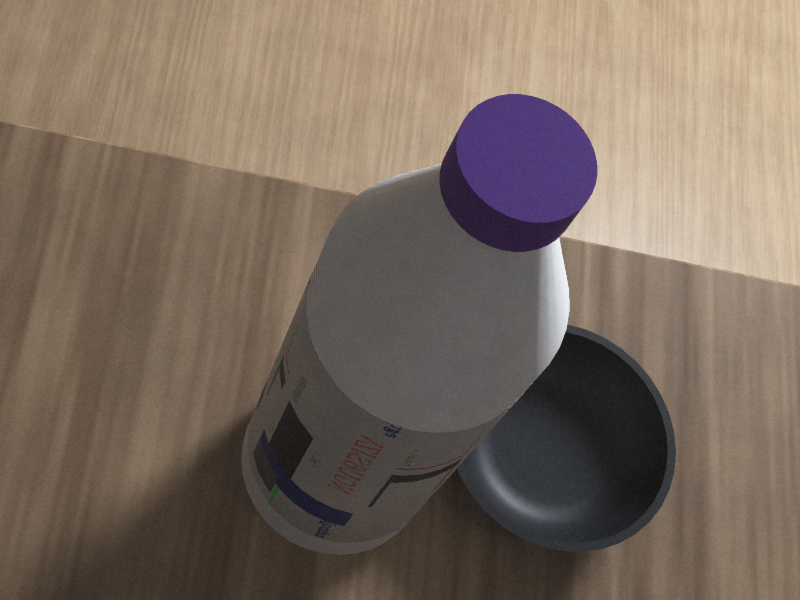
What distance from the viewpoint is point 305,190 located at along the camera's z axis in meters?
0.492

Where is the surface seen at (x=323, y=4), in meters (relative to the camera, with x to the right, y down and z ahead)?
(-0.082, -0.315, 1.465)

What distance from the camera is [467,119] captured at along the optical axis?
0.912 ft

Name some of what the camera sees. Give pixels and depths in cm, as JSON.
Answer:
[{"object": "bottle", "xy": [419, 328], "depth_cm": 30.5}]

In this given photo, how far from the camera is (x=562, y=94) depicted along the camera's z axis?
1491 millimetres

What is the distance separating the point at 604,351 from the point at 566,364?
14 mm

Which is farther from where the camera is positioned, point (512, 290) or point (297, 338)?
point (297, 338)

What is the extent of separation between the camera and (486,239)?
280mm

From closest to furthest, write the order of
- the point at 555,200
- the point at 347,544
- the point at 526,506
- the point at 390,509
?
the point at 555,200 → the point at 390,509 → the point at 347,544 → the point at 526,506

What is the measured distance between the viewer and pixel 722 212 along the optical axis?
4.844 ft

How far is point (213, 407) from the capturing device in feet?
1.476

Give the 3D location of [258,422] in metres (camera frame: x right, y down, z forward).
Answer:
(-0.042, 0.037, 0.411)

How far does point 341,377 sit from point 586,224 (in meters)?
1.122

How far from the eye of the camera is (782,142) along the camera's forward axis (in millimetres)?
1537

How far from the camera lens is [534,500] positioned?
0.459 meters

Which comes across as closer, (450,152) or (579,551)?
(450,152)

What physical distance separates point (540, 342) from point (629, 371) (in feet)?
0.538

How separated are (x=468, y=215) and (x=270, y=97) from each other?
1147 millimetres
